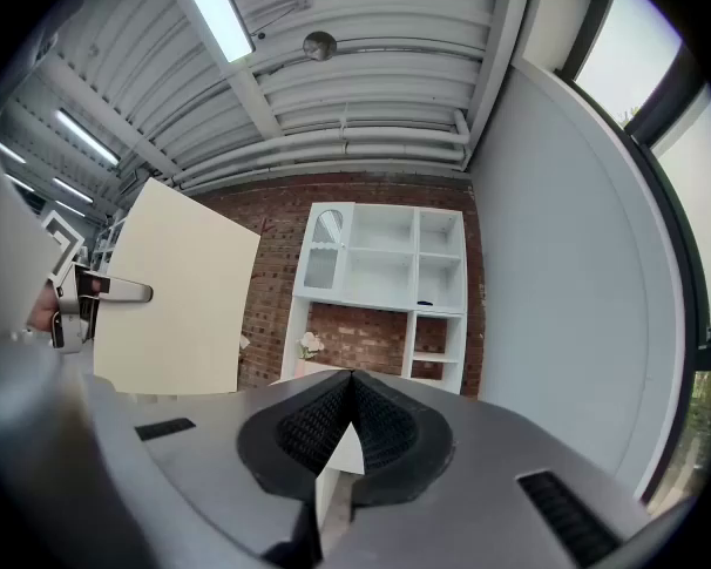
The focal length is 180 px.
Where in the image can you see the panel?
(175, 289)

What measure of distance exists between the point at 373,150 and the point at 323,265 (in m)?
1.09

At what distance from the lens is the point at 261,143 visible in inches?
50.63

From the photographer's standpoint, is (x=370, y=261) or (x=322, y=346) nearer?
(x=322, y=346)

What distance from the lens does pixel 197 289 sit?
8.66 inches

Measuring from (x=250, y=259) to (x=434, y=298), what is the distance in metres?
1.13

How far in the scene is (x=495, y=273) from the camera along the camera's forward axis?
42.28 inches

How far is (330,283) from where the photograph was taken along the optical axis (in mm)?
1008

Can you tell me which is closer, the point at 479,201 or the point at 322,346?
the point at 322,346

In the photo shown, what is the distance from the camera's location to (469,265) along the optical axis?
124.3cm

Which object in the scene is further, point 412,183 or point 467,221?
point 412,183

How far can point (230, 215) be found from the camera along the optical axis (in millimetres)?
1663

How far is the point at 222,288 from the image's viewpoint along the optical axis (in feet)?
0.85

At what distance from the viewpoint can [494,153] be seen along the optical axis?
3.219ft

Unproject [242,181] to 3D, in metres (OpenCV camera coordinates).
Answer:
(-1.383, -1.269, 1.774)

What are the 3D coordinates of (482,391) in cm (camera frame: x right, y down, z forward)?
(91.4, 76.4, 100.5)

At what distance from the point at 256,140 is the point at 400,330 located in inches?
96.33

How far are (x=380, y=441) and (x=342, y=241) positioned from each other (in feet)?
3.41
